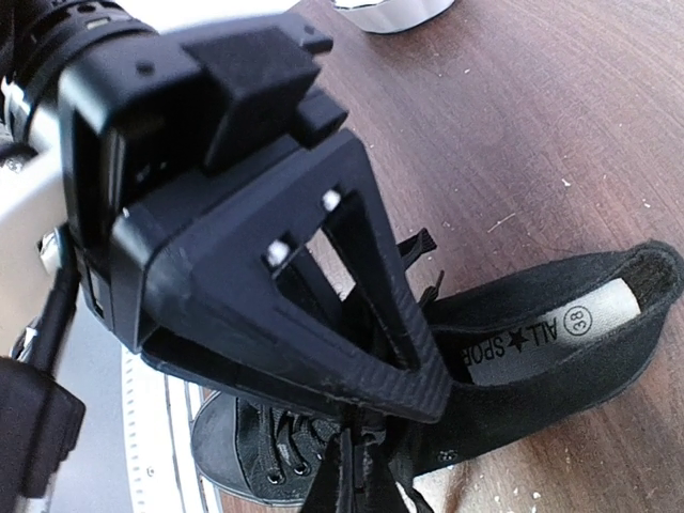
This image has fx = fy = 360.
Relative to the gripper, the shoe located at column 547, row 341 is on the right.
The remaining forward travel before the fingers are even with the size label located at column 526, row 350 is 5 cm.
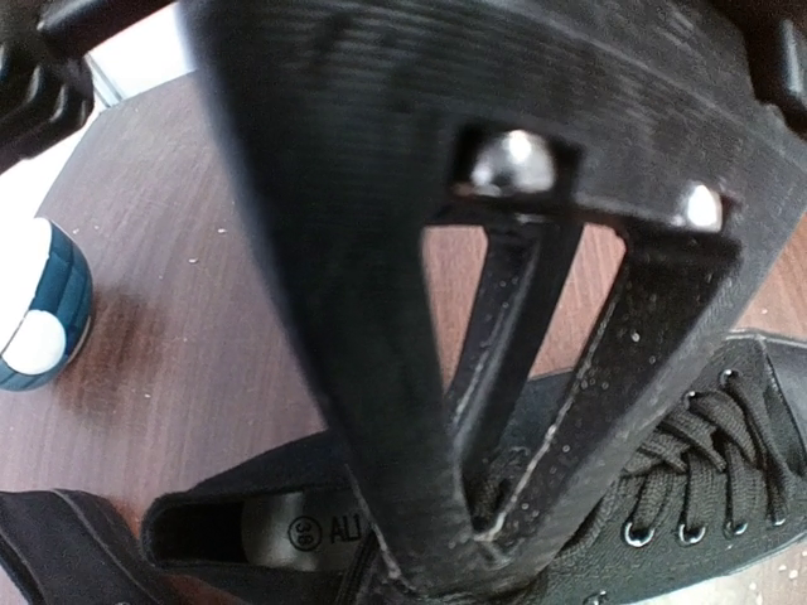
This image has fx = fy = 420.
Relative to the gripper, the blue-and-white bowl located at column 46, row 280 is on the left.
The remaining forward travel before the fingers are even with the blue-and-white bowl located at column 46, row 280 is 10 cm.
